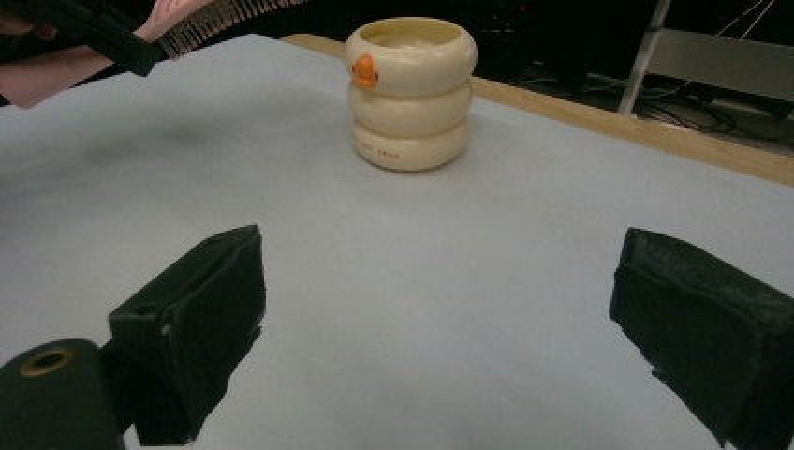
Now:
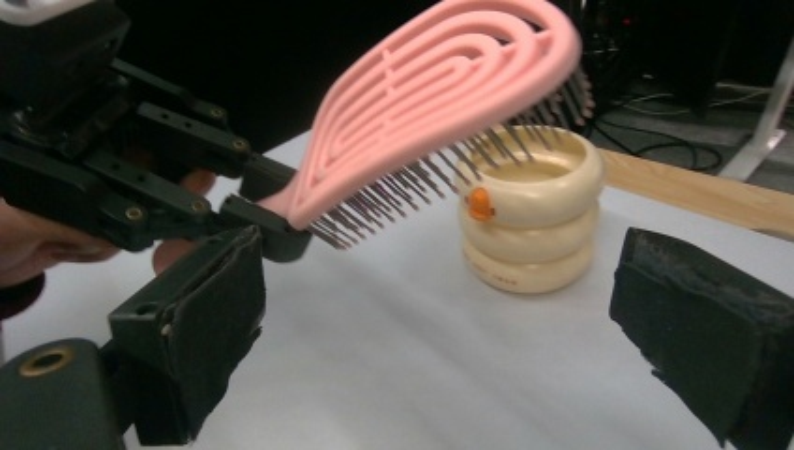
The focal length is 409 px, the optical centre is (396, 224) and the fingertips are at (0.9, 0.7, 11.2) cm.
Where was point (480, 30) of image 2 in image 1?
out of view
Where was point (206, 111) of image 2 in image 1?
out of view
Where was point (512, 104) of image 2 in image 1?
out of view
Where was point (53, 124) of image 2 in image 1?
out of view
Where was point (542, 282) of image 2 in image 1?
[422, 157]
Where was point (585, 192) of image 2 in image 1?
[458, 65]
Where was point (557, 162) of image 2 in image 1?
[435, 40]
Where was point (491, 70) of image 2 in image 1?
out of view
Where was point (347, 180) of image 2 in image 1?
out of view
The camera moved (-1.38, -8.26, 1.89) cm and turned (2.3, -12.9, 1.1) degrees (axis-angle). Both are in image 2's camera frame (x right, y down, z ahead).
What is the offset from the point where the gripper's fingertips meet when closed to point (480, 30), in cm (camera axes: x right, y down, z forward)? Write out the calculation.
Match in image 1: out of view, so can't triangulate
Estimated depth ≈ 13.3 cm
Right of the camera = (x − centre x) × depth / focal length = (480 − 396) × 13.3 / 409 = 2.7 cm
Down from the camera = (y − centre y) × depth / focal length = (30 − 224) × 13.3 / 409 = -6.3 cm
Offset = (right, down, depth) − fingertips = (2.7, -6.3, 13.3) − (0.9, 0.7, 11.2) = (1.8, -7.0, 2.1) cm
Between the fingers? no
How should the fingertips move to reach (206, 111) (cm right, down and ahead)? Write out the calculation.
Match in image 1: out of view, so can't triangulate
Estimated depth ≈ 19.3 cm
Right of the camera = (x − centre x) × depth / focal length = (206 − 396) × 19.3 / 409 = -9.0 cm
Down from the camera = (y − centre y) × depth / focal length = (111 − 224) × 19.3 / 409 = -5.3 cm
Offset = (right, down, depth) − fingertips = (-9.0, -5.3, 19.3) − (0.9, 0.7, 11.2) = (-9.9, -6.0, 8.1) cm
Between the fingers? no
